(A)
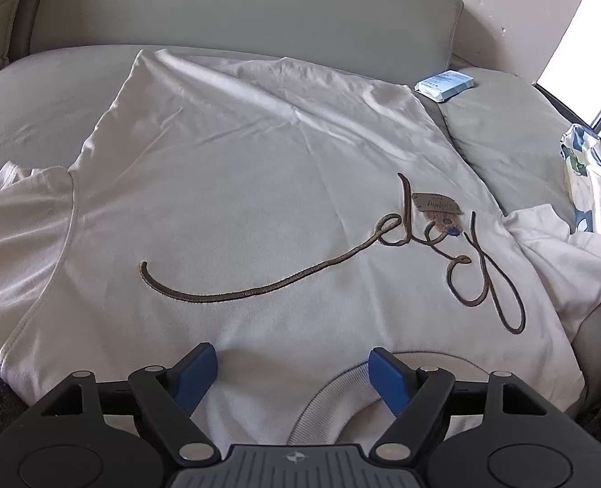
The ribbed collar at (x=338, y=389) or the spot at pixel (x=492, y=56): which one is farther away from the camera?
I'd go with the spot at pixel (x=492, y=56).
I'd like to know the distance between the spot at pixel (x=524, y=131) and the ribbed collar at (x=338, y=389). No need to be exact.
roughly 20 inches
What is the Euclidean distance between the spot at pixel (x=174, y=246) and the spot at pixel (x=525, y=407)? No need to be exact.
Looks like 8 inches.
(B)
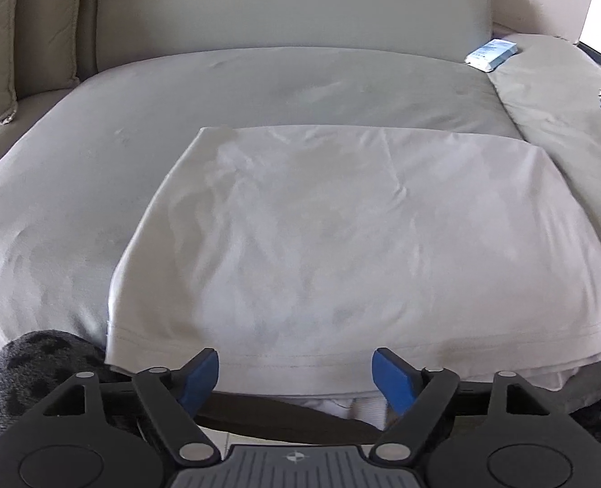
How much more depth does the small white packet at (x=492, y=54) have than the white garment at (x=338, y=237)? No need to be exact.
Something like 10 inches.
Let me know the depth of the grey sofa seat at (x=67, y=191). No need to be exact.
It's about 12 inches away.
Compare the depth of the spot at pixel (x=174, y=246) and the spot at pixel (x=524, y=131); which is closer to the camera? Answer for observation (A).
The spot at pixel (x=174, y=246), I think.
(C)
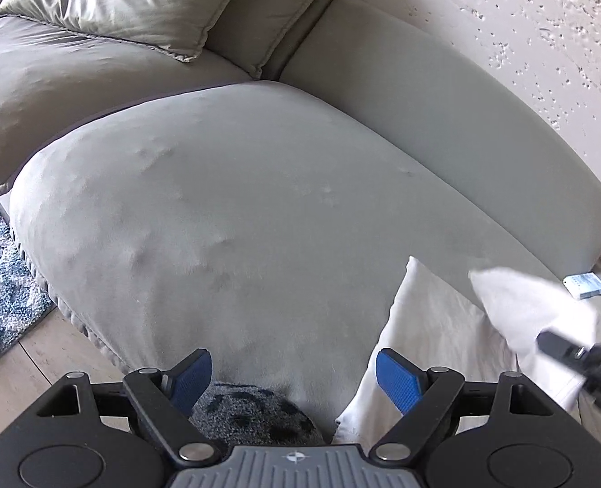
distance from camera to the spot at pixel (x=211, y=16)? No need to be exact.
Its depth is about 22 inches.
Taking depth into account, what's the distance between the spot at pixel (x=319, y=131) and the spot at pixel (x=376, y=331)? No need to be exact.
Straight line: 15 inches.
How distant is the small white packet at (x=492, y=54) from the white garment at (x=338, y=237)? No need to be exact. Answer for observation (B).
That's roughly 22 inches.
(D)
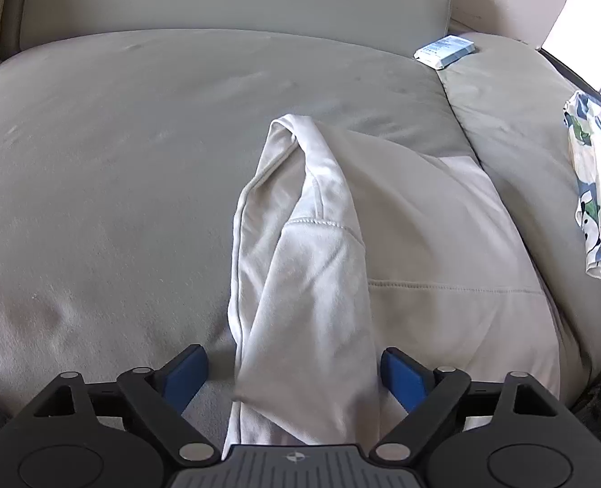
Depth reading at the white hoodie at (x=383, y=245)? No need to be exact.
Looks like 8 inches.
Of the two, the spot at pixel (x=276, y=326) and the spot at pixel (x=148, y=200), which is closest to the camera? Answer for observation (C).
The spot at pixel (x=276, y=326) is nearer the lens.
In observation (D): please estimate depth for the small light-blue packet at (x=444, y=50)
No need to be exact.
19 inches, roughly.
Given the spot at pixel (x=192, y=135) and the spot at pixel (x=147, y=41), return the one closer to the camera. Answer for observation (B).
That's the spot at pixel (x=192, y=135).
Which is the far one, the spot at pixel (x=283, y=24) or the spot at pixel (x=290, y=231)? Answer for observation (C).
I think the spot at pixel (x=283, y=24).
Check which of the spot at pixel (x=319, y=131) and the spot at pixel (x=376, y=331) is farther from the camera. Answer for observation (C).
The spot at pixel (x=319, y=131), I'd say.
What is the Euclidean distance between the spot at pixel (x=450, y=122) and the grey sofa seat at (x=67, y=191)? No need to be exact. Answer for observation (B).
Straight line: 18 inches.
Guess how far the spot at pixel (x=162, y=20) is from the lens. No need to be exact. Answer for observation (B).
The spot at pixel (x=162, y=20) sits about 23 inches away.
